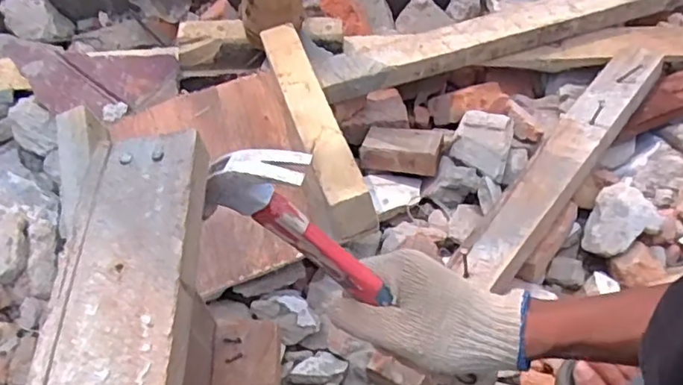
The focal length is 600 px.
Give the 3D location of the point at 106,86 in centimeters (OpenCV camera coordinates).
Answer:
(-30.0, -13.5, 76.2)

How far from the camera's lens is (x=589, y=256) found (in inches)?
27.99

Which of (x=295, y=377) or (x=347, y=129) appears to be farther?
(x=347, y=129)

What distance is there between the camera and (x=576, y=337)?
0.39 metres

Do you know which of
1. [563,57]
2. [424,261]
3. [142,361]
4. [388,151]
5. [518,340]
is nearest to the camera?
[142,361]

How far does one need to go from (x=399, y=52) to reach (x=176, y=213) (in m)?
0.53

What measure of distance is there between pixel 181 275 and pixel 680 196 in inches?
27.51

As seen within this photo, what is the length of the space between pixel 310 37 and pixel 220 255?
32.2cm

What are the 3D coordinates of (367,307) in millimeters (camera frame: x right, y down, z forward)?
(19, 80, 418)

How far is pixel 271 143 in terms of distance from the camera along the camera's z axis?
66.4 cm

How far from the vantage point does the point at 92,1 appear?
35.09 inches

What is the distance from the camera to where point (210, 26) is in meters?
0.79

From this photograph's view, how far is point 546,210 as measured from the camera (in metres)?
0.65

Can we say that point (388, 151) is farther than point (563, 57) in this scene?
No

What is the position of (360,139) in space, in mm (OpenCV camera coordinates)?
(25, -70, 790)

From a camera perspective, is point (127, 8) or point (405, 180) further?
point (127, 8)

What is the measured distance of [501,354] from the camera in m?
0.39

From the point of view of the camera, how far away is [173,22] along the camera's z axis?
2.956ft

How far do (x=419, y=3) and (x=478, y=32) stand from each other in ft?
0.50

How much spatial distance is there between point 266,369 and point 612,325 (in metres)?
0.29

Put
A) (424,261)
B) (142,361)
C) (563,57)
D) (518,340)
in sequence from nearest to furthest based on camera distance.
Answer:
(142,361) < (518,340) < (424,261) < (563,57)

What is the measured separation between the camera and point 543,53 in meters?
0.82

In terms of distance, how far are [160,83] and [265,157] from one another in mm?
469
